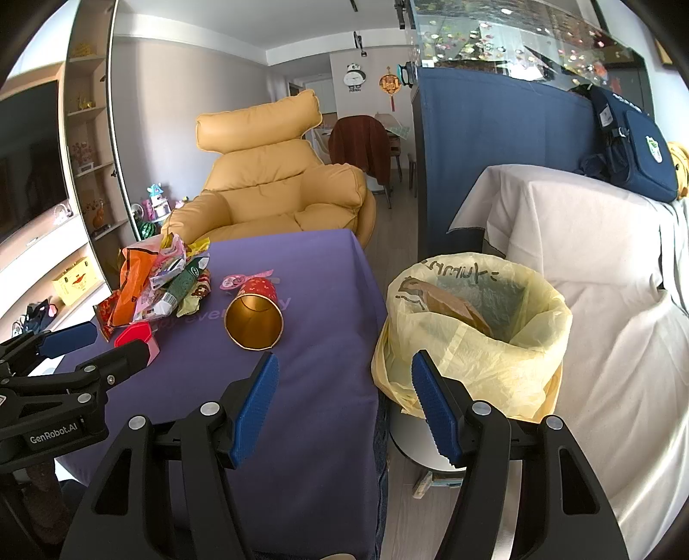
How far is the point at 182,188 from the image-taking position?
2262 millimetres

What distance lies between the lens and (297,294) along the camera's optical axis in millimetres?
393

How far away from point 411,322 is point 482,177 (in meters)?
0.539

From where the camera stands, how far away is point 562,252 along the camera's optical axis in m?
0.402

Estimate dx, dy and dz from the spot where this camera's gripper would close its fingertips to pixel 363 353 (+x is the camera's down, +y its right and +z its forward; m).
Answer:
(0.033, 0.019, 0.157)

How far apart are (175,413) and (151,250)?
22.7 cm

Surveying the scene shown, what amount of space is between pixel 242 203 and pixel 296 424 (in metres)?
1.068

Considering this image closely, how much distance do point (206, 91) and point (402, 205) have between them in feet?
9.100

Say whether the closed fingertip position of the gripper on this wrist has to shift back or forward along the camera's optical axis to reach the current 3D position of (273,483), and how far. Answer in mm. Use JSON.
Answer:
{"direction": "forward", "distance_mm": 36}

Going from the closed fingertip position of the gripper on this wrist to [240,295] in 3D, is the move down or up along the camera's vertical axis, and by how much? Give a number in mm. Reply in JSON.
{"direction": "up", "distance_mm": 31}

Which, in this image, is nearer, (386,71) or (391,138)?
(391,138)

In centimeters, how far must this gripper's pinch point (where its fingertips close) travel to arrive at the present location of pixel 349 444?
11.1

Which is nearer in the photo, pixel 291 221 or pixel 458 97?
pixel 458 97

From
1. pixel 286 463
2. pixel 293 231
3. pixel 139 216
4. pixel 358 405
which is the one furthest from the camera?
pixel 139 216

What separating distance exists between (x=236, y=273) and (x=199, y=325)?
14.9 cm

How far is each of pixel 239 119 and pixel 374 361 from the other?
1301 mm

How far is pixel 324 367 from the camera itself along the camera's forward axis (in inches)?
10.65

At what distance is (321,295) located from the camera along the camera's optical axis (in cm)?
38.6

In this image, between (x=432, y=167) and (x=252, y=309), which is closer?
(x=252, y=309)

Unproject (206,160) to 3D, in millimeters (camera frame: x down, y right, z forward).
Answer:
(-1502, -1604, 2514)

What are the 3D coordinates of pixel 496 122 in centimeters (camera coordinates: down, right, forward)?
(-43.2, 39.1, 50.5)

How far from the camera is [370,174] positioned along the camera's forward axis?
2124 millimetres

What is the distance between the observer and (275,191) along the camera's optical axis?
3.589 ft

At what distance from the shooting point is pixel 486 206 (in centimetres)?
58.1

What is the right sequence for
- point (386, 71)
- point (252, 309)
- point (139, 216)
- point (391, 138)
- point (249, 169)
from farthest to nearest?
point (386, 71), point (391, 138), point (139, 216), point (249, 169), point (252, 309)

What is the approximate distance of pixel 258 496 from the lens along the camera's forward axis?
0.154 meters

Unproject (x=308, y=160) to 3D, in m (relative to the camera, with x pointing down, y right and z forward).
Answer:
(-0.613, -0.176, 1.140)
